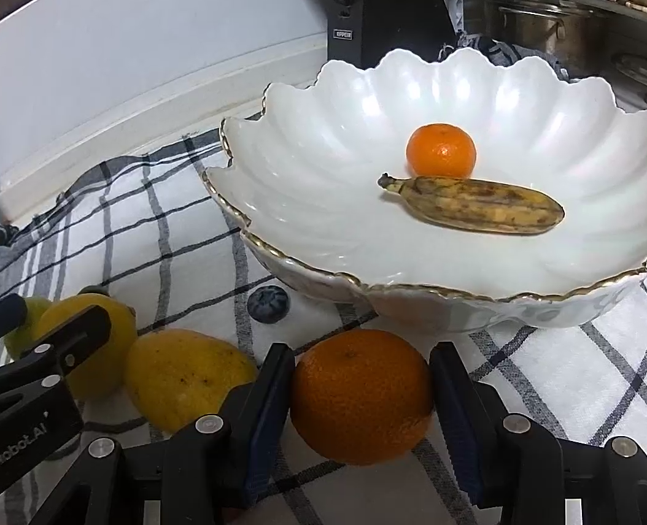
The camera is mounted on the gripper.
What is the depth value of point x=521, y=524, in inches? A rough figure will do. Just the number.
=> 2
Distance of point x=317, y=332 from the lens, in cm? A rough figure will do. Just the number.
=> 19
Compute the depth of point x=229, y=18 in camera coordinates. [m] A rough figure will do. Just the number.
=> 0.40
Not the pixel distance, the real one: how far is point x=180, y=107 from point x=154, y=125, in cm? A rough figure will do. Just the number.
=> 4
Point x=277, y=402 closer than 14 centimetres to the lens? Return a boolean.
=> True
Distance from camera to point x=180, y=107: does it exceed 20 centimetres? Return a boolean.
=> True
